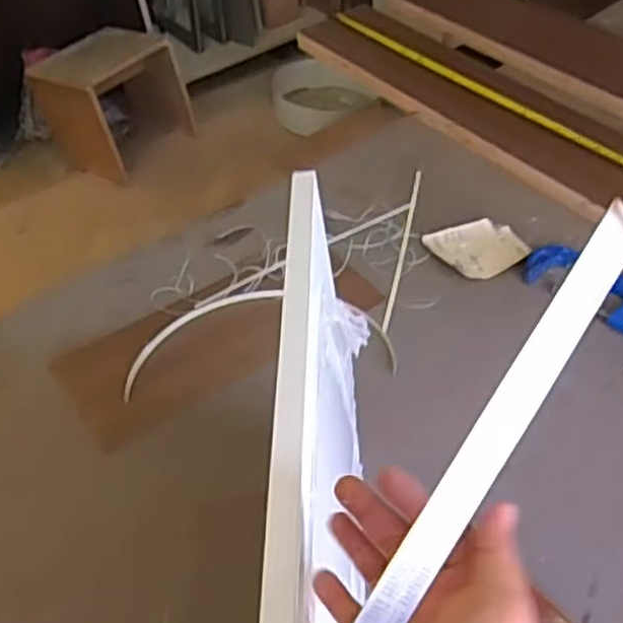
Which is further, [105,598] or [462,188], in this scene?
[462,188]

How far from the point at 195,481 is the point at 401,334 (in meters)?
0.376

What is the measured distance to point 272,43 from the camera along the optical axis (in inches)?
111.63

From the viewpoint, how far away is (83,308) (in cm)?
120.1

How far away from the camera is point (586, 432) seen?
0.970 metres

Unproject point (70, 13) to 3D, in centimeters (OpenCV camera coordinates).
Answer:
(-72.2, -88.4, 245.6)

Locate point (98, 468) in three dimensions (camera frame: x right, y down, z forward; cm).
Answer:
(-29.2, 21.8, 103.0)

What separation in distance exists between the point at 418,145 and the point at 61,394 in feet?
2.643

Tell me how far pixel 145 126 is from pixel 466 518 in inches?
94.47

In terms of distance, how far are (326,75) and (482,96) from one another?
127.2 centimetres

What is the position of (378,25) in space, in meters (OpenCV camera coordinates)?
(0.150, -0.607, 1.705)

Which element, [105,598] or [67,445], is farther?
[67,445]

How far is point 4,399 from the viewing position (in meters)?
1.085

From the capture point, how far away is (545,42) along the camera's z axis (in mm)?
1811

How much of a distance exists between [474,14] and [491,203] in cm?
75.0

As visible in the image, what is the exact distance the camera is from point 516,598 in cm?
34.6

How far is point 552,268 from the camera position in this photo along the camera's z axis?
118.2cm

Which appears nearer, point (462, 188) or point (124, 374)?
point (124, 374)

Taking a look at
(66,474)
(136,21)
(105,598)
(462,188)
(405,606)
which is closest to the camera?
(405,606)

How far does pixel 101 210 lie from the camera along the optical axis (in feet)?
7.174

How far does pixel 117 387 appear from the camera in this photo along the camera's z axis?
1.108m

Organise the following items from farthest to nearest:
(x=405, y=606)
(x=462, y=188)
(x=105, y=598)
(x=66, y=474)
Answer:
(x=462, y=188) > (x=66, y=474) > (x=105, y=598) > (x=405, y=606)

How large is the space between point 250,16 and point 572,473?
2.276 meters
